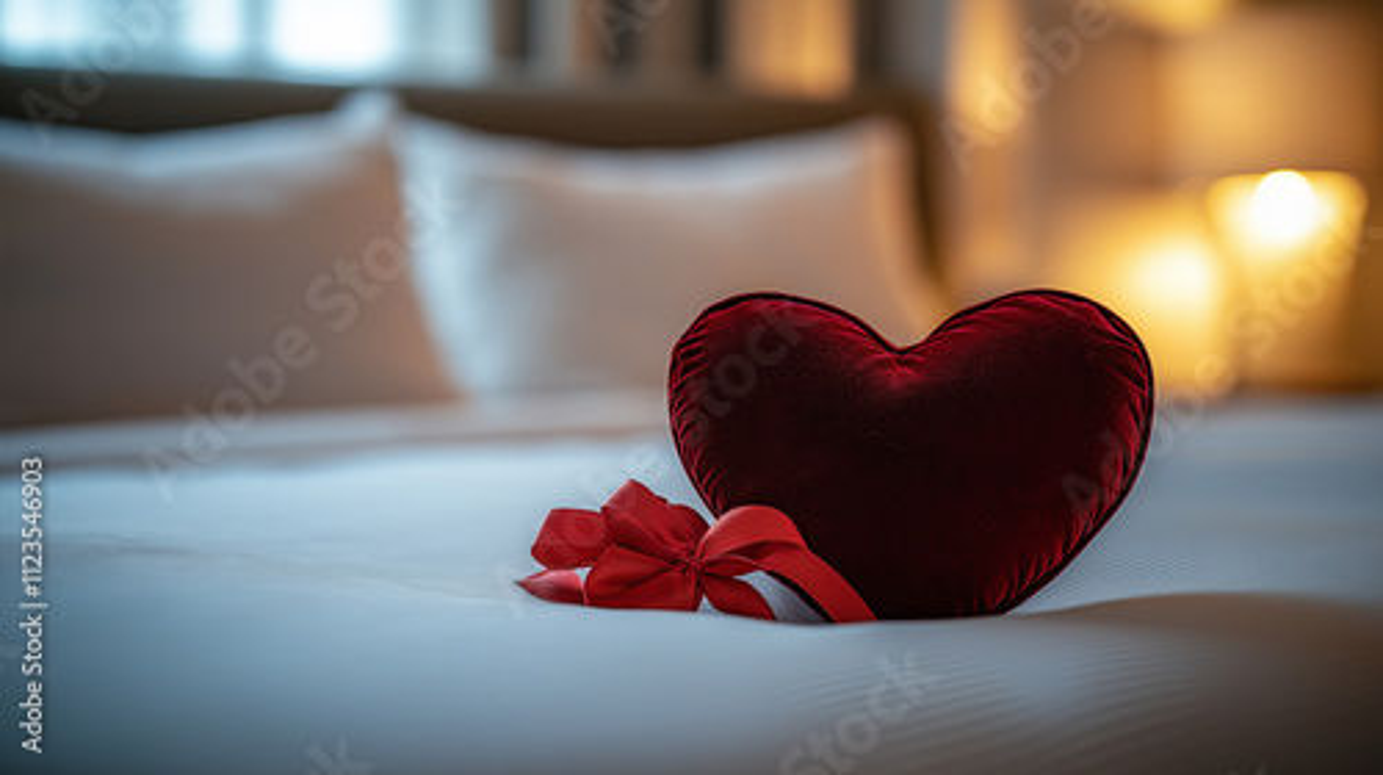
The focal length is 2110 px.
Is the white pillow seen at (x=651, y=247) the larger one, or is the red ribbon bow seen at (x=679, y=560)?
the white pillow
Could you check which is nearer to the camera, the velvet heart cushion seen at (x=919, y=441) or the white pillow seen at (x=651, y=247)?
the velvet heart cushion
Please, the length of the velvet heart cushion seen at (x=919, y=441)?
about 0.28 meters
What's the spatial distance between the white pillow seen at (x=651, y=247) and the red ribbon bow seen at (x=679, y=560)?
about 1.46 meters
